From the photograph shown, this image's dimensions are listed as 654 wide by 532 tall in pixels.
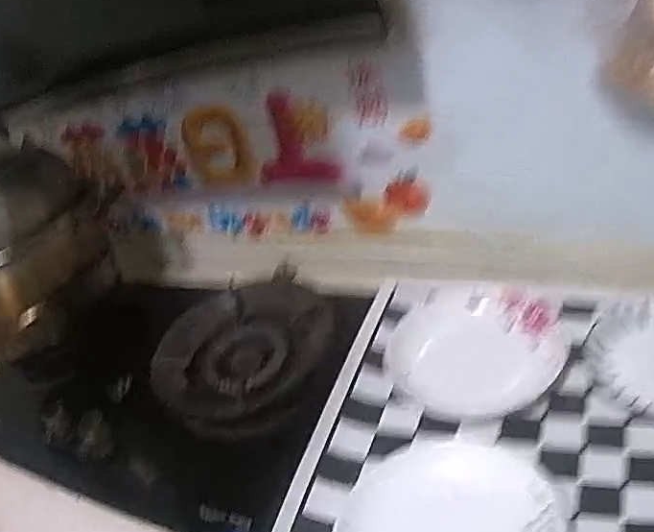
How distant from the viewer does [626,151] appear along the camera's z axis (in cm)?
61.9

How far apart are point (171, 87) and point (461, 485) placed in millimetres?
680

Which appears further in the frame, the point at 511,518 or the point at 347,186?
the point at 347,186

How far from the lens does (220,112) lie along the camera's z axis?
832 millimetres

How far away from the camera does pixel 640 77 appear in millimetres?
520

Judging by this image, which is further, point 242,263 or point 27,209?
point 242,263

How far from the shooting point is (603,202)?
2.206ft

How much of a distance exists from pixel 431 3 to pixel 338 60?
0.141 metres

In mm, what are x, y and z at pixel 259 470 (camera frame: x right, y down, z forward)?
(-82, 218, 619)

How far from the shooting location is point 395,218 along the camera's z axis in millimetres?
827

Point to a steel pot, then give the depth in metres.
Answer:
(3, 238), 0.721 metres

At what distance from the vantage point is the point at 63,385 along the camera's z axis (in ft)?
2.810

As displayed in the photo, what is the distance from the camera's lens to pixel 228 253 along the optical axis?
99.1 cm

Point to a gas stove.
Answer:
[237,363]

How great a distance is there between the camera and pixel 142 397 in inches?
30.66

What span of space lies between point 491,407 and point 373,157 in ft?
1.196

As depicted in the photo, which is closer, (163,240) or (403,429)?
(403,429)

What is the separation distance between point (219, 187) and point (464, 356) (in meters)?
0.476

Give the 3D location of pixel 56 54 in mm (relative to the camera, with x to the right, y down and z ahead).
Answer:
(-303, -229, 557)
